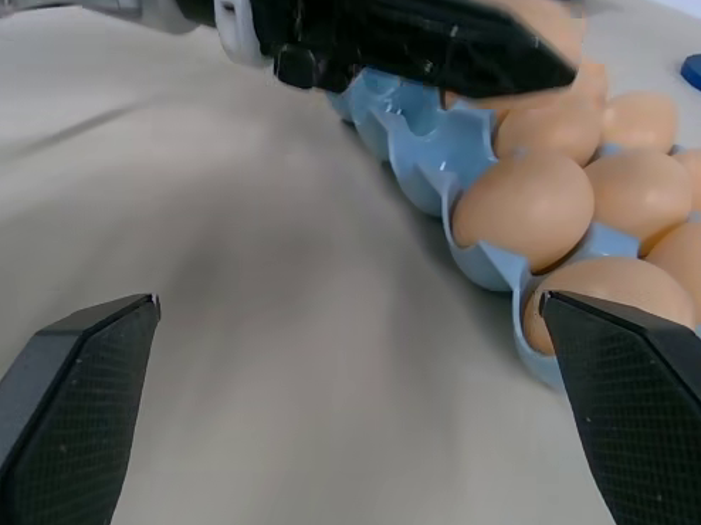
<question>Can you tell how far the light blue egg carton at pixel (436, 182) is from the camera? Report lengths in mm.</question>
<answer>Around 214 millimetres.</answer>
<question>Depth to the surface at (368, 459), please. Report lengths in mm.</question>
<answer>Around 156 millimetres.</answer>
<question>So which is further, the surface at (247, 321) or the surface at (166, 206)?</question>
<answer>The surface at (166, 206).</answer>
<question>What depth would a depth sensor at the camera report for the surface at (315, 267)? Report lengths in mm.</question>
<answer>Around 216 millimetres.</answer>
